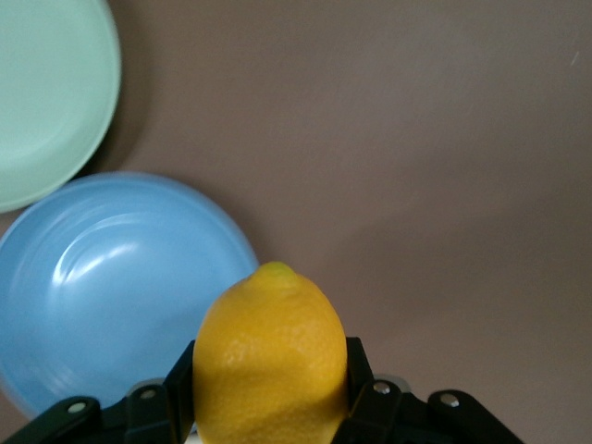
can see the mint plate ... Yes.
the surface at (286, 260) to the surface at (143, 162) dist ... 0.134 metres.
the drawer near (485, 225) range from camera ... Not in this picture.
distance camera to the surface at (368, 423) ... 0.089 metres.
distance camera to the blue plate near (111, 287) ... 0.275 metres.
